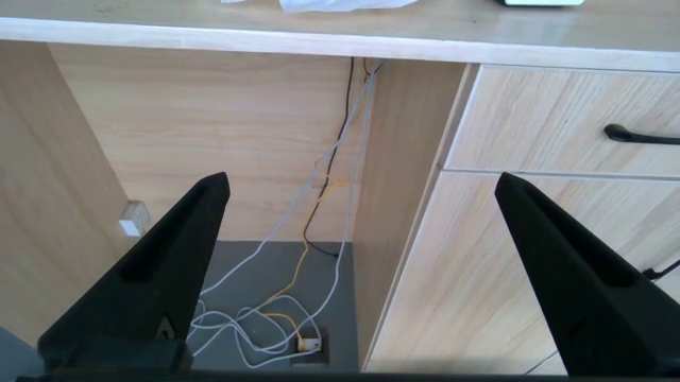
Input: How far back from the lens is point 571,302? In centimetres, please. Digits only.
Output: 9.4
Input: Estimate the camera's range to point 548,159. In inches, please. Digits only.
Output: 16.1
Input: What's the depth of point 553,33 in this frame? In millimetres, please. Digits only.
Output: 339
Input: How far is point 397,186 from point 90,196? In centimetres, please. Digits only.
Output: 83.6
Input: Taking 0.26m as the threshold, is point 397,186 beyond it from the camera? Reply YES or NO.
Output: YES.
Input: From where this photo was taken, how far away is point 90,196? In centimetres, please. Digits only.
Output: 94.8
